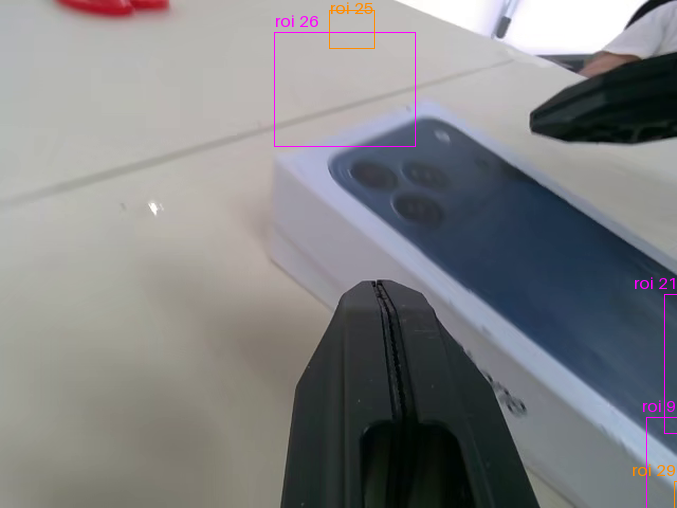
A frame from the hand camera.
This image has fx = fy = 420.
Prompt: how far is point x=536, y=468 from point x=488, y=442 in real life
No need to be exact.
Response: 8 cm

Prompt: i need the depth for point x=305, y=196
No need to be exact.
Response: 13 cm

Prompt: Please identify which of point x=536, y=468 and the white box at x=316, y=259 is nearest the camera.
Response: point x=536, y=468

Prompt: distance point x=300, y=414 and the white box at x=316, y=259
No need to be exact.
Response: 9 cm

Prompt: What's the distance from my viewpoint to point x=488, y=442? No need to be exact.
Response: 6 cm

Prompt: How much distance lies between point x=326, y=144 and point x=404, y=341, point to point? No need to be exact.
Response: 10 cm

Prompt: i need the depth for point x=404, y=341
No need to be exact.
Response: 7 cm

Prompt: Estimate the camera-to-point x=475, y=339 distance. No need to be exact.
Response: 11 cm

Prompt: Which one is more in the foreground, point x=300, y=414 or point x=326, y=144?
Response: point x=300, y=414

